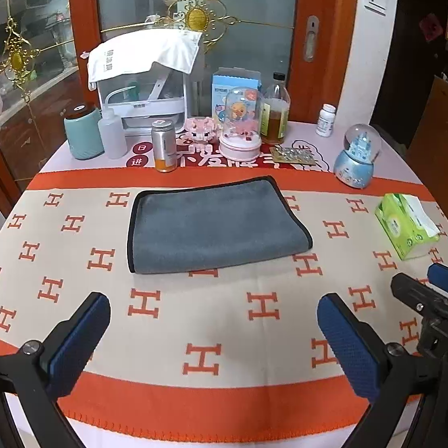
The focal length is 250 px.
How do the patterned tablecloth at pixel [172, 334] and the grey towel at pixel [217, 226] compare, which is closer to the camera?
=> The patterned tablecloth is closer to the camera.
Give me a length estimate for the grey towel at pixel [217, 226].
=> 29.9 centimetres.
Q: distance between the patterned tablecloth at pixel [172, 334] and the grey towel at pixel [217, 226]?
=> Around 20.1 centimetres.
